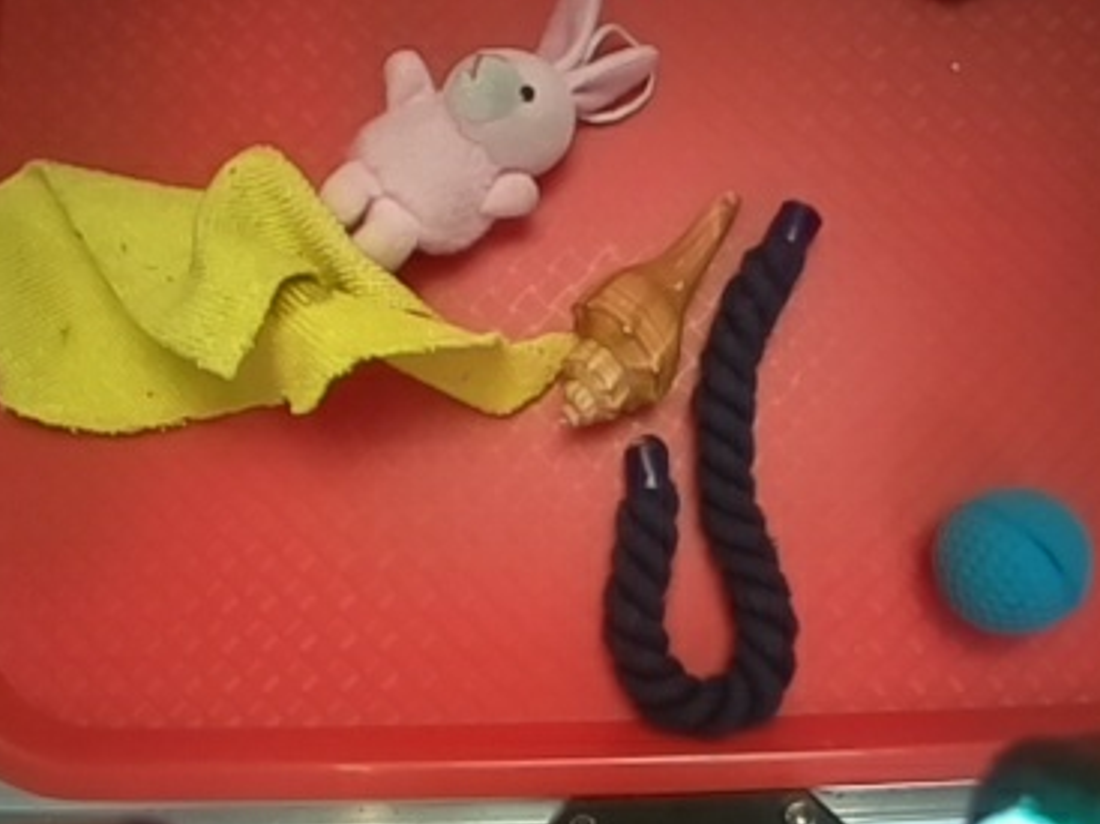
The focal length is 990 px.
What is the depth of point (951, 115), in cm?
30.2
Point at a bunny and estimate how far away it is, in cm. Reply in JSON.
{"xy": [469, 127], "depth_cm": 27.6}
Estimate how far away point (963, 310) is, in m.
0.30
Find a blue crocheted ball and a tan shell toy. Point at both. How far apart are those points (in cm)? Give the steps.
Blue crocheted ball: at (1011, 558), depth ~ 26.8 cm
Tan shell toy: at (648, 307), depth ~ 28.1 cm
Gap in the image plane ~ 12.2 cm
Depth gap = 28.1 - 26.8 = 1.3 cm
Total distance = sqrt(gap in the image plane**2 + depth gap**2) = sqrt(12.2**2 + 1.3**2) = 12.3 cm
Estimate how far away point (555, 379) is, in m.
0.29
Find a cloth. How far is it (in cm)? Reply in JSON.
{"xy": [157, 301], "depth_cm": 28.0}
